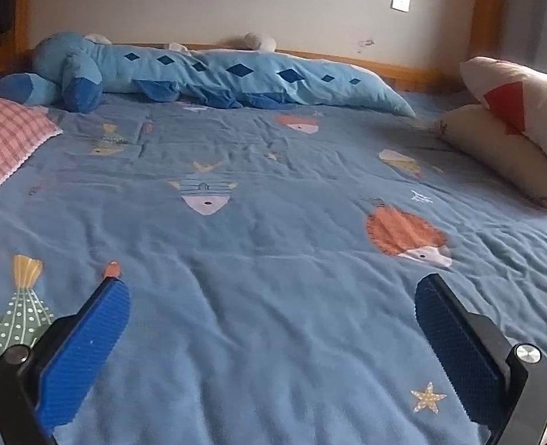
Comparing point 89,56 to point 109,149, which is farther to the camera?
point 89,56

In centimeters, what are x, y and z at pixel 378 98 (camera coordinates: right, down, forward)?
(39.3, -45.3, 122.4)

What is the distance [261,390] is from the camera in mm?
290

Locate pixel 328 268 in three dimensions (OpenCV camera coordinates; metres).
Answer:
(0.071, 0.060, 0.455)

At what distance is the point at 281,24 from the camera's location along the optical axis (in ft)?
4.015

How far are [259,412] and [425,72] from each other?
159.4 cm

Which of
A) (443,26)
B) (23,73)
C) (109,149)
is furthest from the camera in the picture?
(443,26)

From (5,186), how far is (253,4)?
109.4 cm

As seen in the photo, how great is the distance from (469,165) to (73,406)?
1.063 meters

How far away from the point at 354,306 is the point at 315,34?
1220 millimetres

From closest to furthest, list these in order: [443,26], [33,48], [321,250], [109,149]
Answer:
[321,250] → [109,149] → [33,48] → [443,26]

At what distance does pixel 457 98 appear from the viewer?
144.6cm

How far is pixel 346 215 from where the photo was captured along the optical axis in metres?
0.587

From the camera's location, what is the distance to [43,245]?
393 millimetres

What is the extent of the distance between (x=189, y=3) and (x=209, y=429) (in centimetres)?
131.7

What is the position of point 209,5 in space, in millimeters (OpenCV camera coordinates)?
(-243, -797, 1126)

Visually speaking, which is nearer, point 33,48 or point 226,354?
point 226,354

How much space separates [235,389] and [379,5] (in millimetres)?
1509

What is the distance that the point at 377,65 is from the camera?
1.371 meters

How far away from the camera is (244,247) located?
0.475 m

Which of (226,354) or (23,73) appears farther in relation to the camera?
(23,73)

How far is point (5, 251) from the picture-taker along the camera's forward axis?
35.7 centimetres

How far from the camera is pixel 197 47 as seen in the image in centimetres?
119.3
